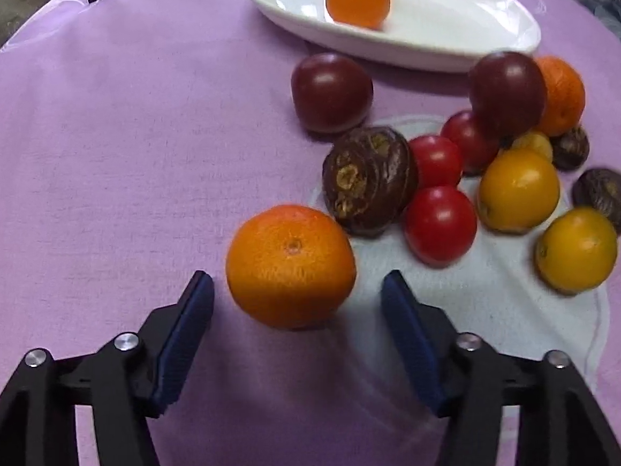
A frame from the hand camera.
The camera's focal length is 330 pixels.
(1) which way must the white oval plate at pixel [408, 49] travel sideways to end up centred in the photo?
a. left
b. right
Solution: a
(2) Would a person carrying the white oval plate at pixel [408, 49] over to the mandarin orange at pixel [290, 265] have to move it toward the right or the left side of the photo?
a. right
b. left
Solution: b
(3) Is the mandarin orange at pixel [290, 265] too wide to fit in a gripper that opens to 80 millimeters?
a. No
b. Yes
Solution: a
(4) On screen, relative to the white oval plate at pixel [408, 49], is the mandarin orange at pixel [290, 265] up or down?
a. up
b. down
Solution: b
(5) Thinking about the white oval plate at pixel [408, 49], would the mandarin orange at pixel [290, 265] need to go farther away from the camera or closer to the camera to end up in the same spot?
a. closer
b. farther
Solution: b
